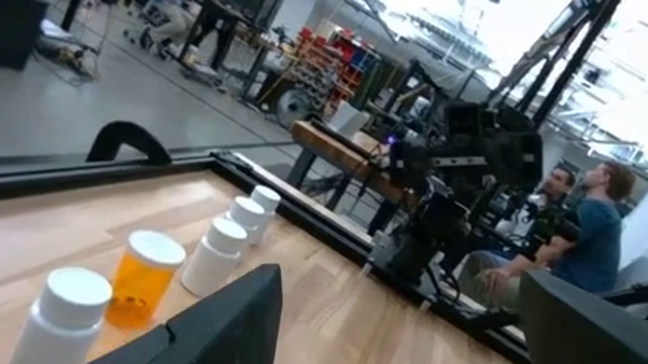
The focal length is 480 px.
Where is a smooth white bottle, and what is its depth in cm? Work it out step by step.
Location: (215, 258)
Edges: (191, 293), (236, 224)
Size in pixels = sqrt((236 - 191)^2 + (293 - 224)^2) = 82 px
Physical size: about 7.9 cm
Distance from the camera = focal length * physical size / size in pixels = 480 * 7.9 / 82 = 46.2 cm
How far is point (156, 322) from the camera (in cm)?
39.5
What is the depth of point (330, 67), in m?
4.545
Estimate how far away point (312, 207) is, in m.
0.853
